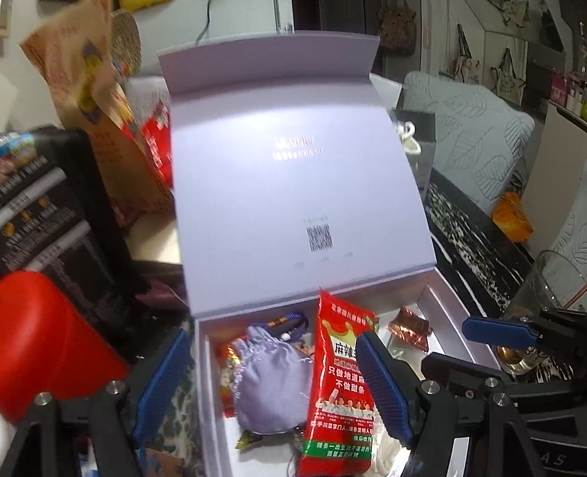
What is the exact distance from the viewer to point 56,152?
133 mm

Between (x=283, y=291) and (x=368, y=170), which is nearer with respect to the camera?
(x=283, y=291)

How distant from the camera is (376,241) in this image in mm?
224

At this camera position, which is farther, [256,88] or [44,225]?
[256,88]

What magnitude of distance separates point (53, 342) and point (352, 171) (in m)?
0.252

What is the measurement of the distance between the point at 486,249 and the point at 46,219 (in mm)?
509

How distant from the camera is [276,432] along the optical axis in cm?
13.5

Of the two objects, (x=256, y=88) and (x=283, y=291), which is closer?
(x=283, y=291)

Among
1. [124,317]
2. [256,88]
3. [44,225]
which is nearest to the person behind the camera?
[44,225]

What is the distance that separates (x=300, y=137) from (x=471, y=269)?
0.892 feet

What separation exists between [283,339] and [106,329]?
0.544 ft

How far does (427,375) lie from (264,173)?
0.628ft

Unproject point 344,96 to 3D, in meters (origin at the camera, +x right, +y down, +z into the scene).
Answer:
(0.055, -0.149, 0.253)

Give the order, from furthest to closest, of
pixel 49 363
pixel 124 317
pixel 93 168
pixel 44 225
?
pixel 124 317 → pixel 93 168 → pixel 44 225 → pixel 49 363

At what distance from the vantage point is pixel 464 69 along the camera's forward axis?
1.304 m

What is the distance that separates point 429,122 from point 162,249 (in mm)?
379

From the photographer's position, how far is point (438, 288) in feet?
0.744

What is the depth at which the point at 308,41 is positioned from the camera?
0.215 meters

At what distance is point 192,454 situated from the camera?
153mm

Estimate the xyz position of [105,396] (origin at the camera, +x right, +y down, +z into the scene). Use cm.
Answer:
(-5.6, 4.7, 5.6)

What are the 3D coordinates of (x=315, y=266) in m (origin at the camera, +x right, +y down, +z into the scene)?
(0.017, 0.022, 0.212)

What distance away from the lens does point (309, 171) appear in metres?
0.228

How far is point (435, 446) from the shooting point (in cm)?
4.7
